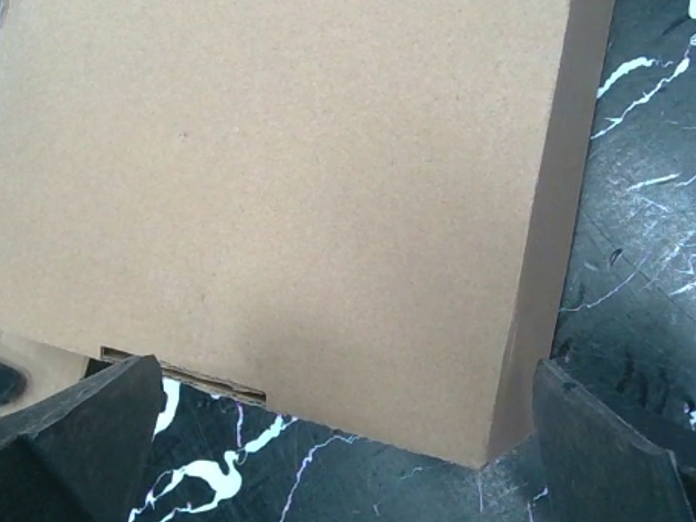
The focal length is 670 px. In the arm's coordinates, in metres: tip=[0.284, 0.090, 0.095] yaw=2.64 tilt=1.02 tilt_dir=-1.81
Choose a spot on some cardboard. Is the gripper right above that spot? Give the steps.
Cardboard: pixel (286, 126)
Where the gripper would land: (371, 371)
Error right in the picture ≈ -0.024 m
Error up in the picture ≈ 0.066 m
Picture right, in the arm's axes = (cos(yaw), sin(yaw)) = (cos(2.64), sin(2.64)) = (-0.877, 0.481)
Picture up, in the arm's axes = (-sin(yaw), cos(yaw)) = (-0.481, -0.877)
Move = error right * picture right + error up * picture up = -0.024 * (-0.877, 0.481) + 0.066 * (-0.481, -0.877) = (-0.011, -0.069) m
Goal = tip + move = (0.284, 0.090) + (-0.011, -0.069) = (0.273, 0.021) m
Distance to move = sqrt((-0.011)^2 + (-0.069)^2) = 0.070 m
Lined up (within 0.02 m)? 0.070 >= 0.02, so no
